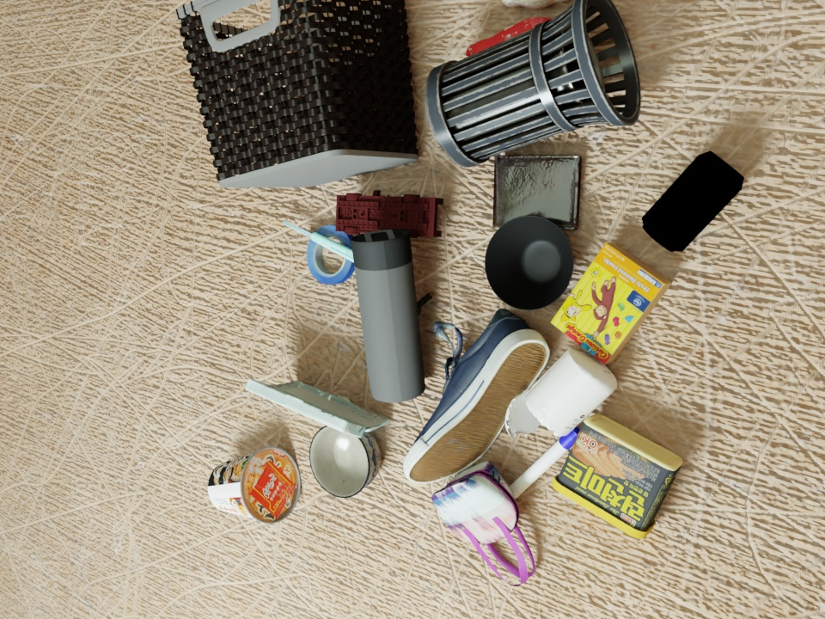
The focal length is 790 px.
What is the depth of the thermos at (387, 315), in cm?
112.6
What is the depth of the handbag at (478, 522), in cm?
111.2
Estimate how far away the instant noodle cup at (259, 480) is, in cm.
133.0
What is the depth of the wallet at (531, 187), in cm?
105.6
